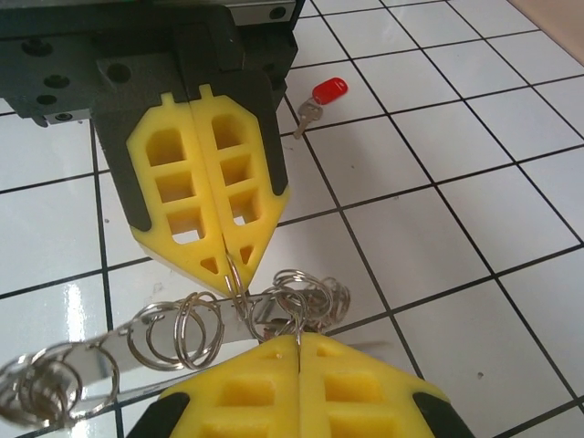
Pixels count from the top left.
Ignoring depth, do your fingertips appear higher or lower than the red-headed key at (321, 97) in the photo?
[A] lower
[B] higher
A
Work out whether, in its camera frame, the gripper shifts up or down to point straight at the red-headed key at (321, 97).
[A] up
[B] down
A
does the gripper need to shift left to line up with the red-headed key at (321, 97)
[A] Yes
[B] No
B
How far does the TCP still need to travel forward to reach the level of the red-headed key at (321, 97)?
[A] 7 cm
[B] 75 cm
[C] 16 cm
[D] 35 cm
D
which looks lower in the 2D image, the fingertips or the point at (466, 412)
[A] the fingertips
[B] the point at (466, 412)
B
